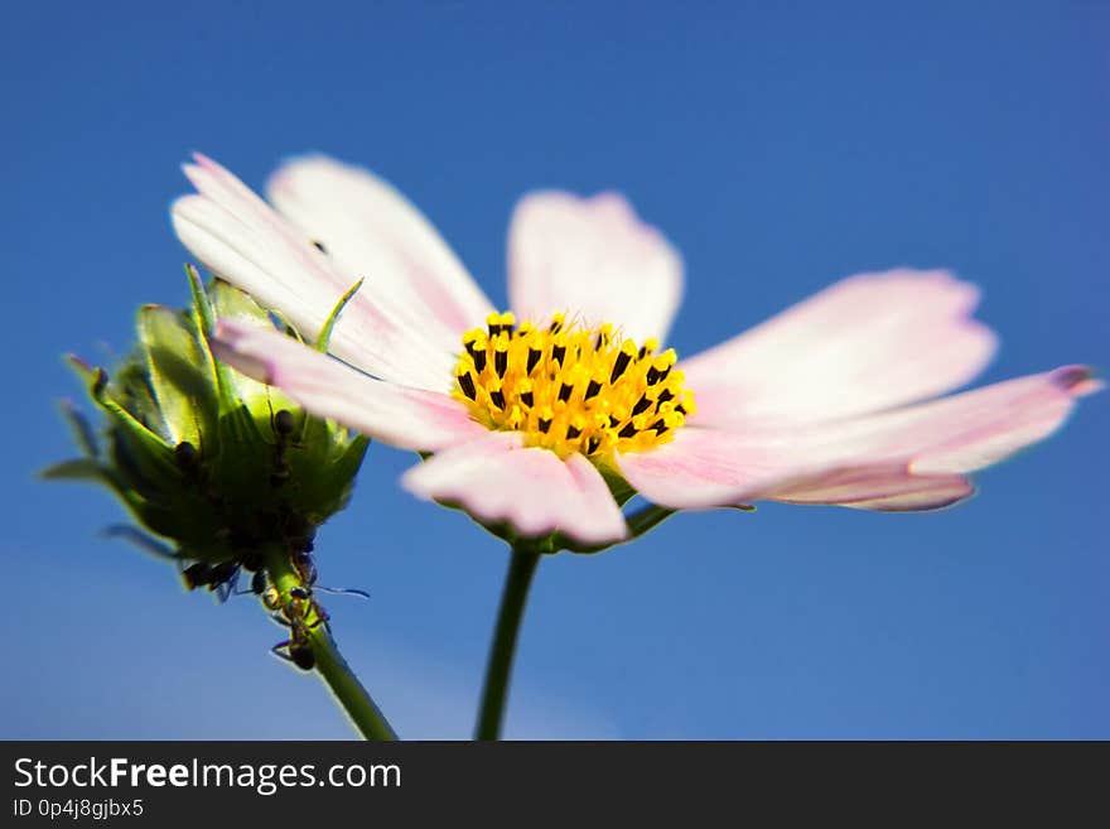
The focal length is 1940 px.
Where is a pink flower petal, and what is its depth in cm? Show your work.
Location: (860, 449)
Edge pixels: (637, 487), (1099, 385)
Span in pixels = √((1099 - 637)² + (487 - 385)²) = 473 px
True span ≈ 2.9 cm
Depth = focal length · true span / span in pixels = 1940 · 2.9 / 473 = 11.9 cm
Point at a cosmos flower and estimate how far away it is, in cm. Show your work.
Location: (602, 364)
Edge pixels: (186, 244), (1050, 433)
Span in pixels = √((1050 - 186)² + (433 - 244)²) = 884 px
True span ≈ 6.2 cm
Depth = focal length · true span / span in pixels = 1940 · 6.2 / 884 = 13.6 cm
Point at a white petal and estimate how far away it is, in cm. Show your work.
Location: (845, 353)
Edge pixels: (694, 391), (979, 323)
Span in pixels = √((979 - 694)² + (391 - 323)²) = 293 px
True span ≈ 2.3 cm
Depth = focal length · true span / span in pixels = 1940 · 2.3 / 293 = 15.2 cm
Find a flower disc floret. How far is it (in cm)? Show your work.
Location: (570, 385)
Edge pixels: (457, 365), (691, 410)
Span in pixels = √((691 - 457)² + (410 - 365)²) = 238 px
True span ≈ 1.7 cm
Depth = focal length · true span / span in pixels = 1940 · 1.7 / 238 = 13.9 cm
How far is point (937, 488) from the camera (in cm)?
11.3
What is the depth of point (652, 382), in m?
0.141
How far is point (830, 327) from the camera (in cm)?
15.7
